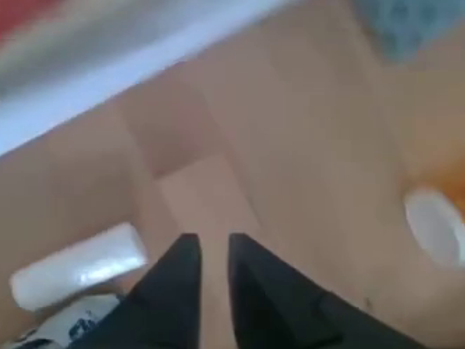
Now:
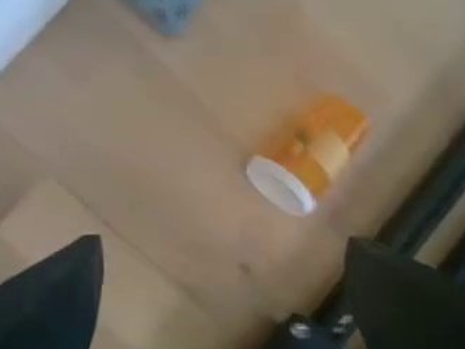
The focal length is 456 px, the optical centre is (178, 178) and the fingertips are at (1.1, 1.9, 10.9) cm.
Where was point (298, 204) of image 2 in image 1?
[453, 252]
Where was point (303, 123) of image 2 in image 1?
out of view
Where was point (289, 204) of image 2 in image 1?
[441, 250]
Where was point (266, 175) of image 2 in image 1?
[429, 212]
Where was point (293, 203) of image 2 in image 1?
[448, 249]
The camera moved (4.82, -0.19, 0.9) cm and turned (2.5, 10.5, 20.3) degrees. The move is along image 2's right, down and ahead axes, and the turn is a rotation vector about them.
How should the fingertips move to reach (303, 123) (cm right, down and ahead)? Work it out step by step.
Same point in image 1: out of view, so can't triangulate
Depth by eye ≈ 30.1 cm
Right of the camera = (x - centre x) · depth / focal length = (303 - 178) · 30.1 / 456 = 8.3 cm
Down from the camera = (y - centre y) · depth / focal length = (123 - 178) · 30.1 / 456 = -3.6 cm
Offset = (right, down, depth) - fingertips = (8.3, -3.6, 30.1) - (1.1, 1.9, 10.9) = (7.2, -5.5, 19.2) cm
Between the fingers? no
